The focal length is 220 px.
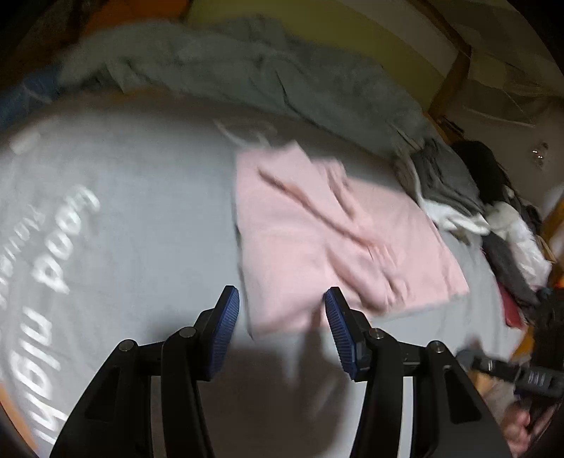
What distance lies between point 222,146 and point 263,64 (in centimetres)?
35.3

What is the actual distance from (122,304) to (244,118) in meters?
0.388

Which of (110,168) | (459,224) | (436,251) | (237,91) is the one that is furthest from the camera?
(237,91)

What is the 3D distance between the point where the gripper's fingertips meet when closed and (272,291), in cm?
1.1

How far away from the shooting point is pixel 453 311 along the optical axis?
21.6 centimetres

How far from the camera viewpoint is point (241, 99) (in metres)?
0.428

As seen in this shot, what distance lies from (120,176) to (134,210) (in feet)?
0.181

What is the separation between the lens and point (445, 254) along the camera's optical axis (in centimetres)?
26.3

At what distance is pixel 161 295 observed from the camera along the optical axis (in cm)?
12.1

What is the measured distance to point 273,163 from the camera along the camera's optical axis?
217mm

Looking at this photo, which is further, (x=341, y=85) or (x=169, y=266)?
(x=341, y=85)

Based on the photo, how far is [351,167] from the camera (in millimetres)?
377

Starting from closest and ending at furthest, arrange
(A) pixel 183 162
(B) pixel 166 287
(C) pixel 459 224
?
(B) pixel 166 287 < (A) pixel 183 162 < (C) pixel 459 224

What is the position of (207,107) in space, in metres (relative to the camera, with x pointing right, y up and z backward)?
(-0.147, 0.258, -0.363)

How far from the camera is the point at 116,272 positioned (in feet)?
0.378

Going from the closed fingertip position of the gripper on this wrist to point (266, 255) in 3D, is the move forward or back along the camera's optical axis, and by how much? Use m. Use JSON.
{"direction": "forward", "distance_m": 0.024}

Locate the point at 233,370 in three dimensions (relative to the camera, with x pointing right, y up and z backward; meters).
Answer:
(-0.028, -0.080, -0.109)

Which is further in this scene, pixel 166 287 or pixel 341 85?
pixel 341 85

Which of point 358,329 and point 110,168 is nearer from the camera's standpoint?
point 358,329

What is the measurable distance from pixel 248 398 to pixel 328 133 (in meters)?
0.528

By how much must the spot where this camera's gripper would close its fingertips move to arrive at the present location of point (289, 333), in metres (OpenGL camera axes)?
(0.006, -0.032, -0.007)

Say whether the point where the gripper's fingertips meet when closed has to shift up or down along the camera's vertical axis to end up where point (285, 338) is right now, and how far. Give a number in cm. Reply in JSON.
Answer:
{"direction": "down", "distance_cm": 3.4}

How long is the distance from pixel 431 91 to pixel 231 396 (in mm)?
1577

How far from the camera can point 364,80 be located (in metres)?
0.605

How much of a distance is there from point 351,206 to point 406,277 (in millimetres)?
97

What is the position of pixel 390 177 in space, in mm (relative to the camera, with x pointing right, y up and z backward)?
(249, 132, -436)

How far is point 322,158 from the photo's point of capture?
14.08 inches
